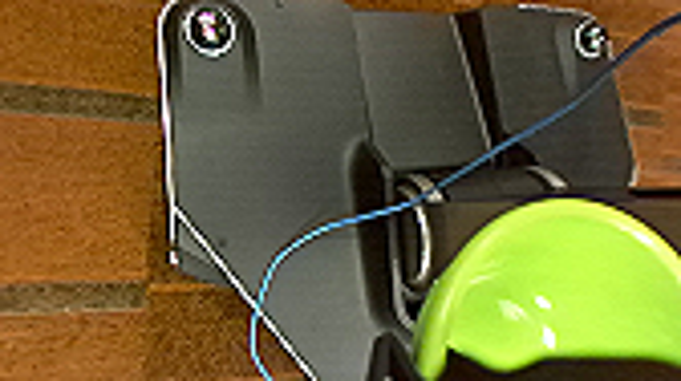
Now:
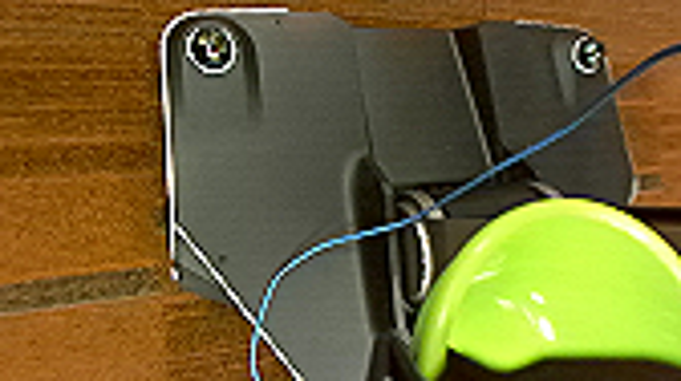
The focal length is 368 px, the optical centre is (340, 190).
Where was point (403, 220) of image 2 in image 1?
[401, 204]
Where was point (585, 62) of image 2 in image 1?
[588, 46]
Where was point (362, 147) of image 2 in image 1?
[362, 131]
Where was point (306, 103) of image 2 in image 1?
[305, 86]
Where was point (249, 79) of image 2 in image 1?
[248, 62]
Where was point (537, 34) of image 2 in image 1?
[540, 18]
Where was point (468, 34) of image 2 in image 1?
[469, 18]
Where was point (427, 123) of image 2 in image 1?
[427, 107]
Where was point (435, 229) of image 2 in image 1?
[435, 212]
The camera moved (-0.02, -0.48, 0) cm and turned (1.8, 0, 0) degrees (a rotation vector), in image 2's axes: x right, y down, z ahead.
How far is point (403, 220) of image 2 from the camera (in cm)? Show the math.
Match in image 1: (401, 204)
Lens distortion: small
With the camera's turn undone = (401, 204) rotated by (-1.8, 0, 0) degrees = (401, 216)
Parallax in y = 216 - 220 = -4 px, too small to triangulate
Estimated depth ≈ 37.3 cm
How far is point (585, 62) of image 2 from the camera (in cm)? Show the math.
Match in image 1: (588, 46)
Lens distortion: small
With the camera's turn undone = (588, 46) rotated by (-1.8, 0, 0) degrees = (585, 59)
Parallax in y = 59 - 62 = -3 px, too small to triangulate
Estimated depth ≈ 56.0 cm
